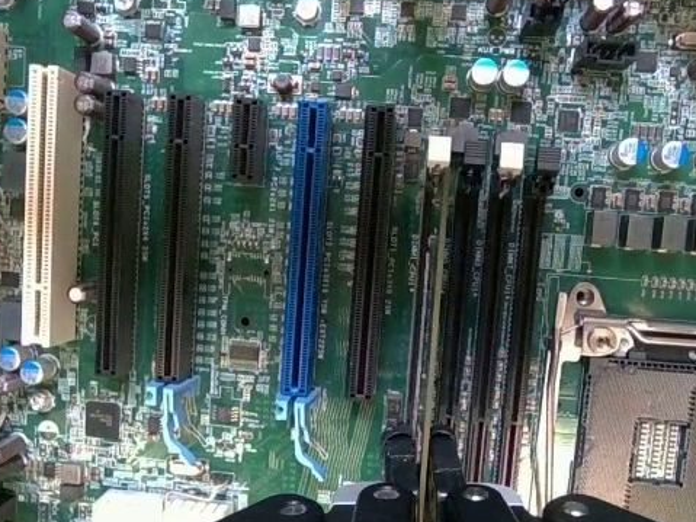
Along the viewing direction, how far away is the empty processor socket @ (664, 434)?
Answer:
17.3 centimeters
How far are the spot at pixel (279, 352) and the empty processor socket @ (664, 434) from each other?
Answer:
12.5 centimeters
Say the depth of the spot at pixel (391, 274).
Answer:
18.2 centimeters
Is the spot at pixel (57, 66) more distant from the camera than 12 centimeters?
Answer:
yes
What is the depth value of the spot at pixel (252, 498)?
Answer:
18.9 centimeters
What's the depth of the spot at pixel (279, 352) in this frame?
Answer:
18.7 centimeters
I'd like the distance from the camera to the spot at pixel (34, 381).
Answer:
18.8 centimeters
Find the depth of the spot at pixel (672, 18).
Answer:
17.2 centimeters
